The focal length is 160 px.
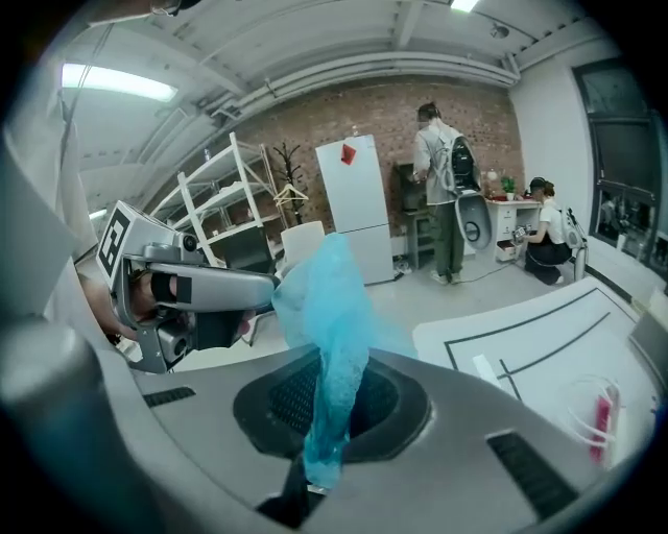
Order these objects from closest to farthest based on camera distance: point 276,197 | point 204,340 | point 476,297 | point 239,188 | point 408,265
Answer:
point 204,340
point 476,297
point 239,188
point 276,197
point 408,265

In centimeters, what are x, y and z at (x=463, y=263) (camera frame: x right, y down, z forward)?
(158.6, -1.4, 163.0)

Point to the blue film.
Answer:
[332,344]

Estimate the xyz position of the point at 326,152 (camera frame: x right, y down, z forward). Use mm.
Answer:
(-78, -988, 1226)

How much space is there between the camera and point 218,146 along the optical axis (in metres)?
1.682

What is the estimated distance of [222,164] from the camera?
1.463 meters

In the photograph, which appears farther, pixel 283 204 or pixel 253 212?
pixel 283 204

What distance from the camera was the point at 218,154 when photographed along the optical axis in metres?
1.226

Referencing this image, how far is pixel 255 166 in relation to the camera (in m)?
1.817

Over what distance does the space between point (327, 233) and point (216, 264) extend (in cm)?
160.7

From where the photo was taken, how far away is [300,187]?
1535 millimetres

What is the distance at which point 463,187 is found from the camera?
0.921 m

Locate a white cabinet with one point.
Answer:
(504, 221)

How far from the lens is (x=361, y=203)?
4.562ft

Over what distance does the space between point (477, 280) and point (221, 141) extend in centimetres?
370.6

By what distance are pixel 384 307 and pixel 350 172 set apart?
1.261m

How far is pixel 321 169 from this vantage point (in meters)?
1.296

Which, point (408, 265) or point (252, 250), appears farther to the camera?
point (408, 265)

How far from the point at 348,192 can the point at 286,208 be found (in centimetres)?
103.9
